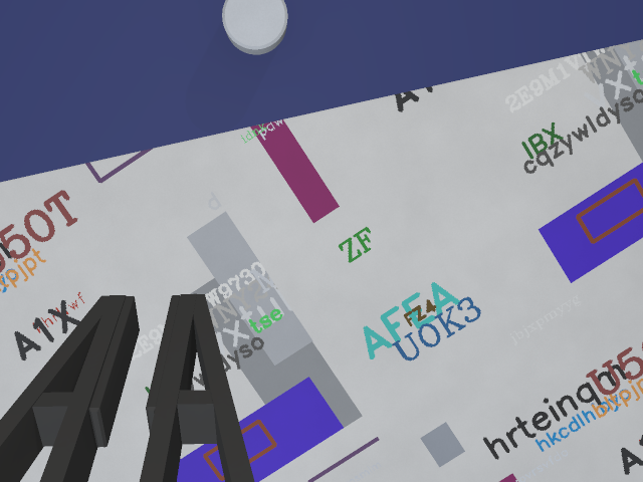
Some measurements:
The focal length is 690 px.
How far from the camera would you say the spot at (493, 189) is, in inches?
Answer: It's about 16.1 inches away.
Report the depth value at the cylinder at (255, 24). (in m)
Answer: It's 0.366 metres away.
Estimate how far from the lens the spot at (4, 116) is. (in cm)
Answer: Its depth is about 38.4 centimetres.
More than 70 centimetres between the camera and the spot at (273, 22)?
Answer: nope
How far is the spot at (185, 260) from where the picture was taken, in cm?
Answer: Looks like 40.2 centimetres.
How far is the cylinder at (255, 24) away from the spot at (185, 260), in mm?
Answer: That's roughly 138 millimetres.
